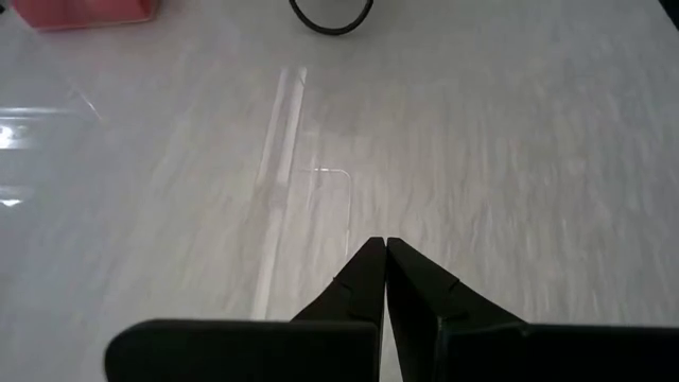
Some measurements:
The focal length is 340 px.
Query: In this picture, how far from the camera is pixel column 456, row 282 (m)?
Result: 0.073
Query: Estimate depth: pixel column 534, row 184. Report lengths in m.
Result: 0.242
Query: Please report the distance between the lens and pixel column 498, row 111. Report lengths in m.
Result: 0.278
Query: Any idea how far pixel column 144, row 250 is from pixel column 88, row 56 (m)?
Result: 0.248
